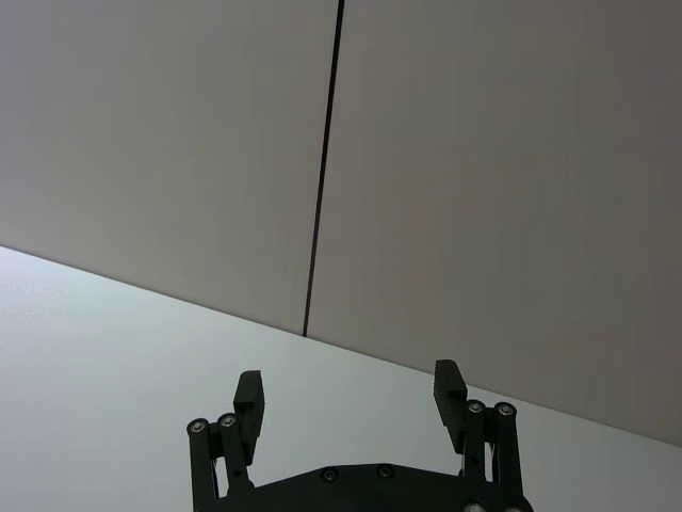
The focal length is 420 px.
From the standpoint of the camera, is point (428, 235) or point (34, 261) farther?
point (34, 261)

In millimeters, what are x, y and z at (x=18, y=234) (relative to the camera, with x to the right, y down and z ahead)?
(-405, -28, 527)

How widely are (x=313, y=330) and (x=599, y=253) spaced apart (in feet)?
0.951

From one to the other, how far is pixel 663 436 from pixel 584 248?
238mm

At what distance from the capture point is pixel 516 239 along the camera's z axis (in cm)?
35.6

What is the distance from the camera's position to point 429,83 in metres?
0.311

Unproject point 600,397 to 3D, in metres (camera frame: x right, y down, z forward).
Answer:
(0.263, 0.141, 0.417)

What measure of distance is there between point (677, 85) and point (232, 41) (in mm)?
317

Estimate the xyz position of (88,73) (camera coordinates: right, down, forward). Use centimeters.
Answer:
(-23.0, -16.9, 38.3)

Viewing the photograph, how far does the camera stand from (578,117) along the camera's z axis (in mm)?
295

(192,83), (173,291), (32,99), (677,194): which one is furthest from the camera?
(173,291)

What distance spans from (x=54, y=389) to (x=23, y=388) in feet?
0.091

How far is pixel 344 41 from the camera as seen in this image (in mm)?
311

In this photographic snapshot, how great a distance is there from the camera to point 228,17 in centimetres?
32.5

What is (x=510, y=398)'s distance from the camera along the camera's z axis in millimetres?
443

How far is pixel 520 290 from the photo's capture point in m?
0.380

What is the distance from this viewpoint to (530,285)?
14.74 inches

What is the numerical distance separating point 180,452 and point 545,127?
39.0 cm

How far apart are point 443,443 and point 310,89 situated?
335 mm

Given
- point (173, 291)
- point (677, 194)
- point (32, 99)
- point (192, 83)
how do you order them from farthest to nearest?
point (173, 291) → point (32, 99) → point (192, 83) → point (677, 194)

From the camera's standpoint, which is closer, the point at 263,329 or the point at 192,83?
the point at 192,83

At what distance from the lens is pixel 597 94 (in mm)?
285
